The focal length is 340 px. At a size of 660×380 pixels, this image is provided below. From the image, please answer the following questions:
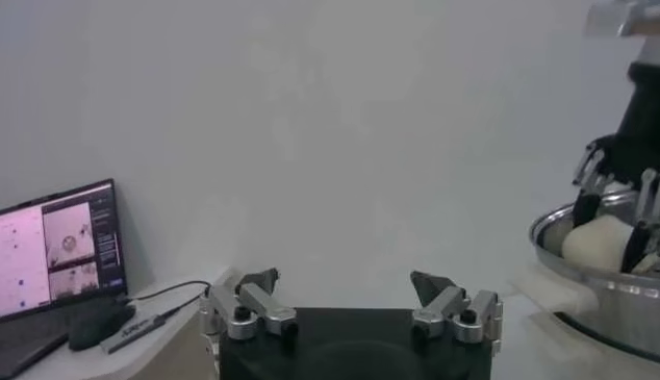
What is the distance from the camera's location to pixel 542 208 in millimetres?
656

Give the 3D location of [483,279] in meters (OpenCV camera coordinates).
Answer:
(0.312, 0.181, 0.688)

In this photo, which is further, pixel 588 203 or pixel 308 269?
pixel 308 269

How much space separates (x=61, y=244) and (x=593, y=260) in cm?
96.4

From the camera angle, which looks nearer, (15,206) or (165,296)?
(165,296)

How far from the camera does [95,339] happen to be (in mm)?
510

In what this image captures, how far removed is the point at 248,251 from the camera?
74.3cm

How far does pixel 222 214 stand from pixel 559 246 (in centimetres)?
61.4

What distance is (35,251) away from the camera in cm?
76.6

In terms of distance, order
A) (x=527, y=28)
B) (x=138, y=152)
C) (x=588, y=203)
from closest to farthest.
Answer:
(x=588, y=203) → (x=527, y=28) → (x=138, y=152)

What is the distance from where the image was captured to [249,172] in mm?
723

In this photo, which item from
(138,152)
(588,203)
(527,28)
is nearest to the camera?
(588,203)

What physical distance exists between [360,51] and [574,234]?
0.481 m

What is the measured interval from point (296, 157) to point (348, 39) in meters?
0.254

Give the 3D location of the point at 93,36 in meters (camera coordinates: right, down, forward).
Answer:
(-0.510, -0.329, 0.736)

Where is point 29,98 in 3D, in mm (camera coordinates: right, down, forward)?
(-678, -206, 771)

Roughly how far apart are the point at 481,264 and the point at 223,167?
57.0cm

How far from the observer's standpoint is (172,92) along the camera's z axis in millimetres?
726

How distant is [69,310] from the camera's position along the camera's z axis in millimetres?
706

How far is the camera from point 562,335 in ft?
1.180

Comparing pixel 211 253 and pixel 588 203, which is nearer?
pixel 588 203

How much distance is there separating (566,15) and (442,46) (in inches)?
8.54

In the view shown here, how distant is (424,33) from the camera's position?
0.646 metres
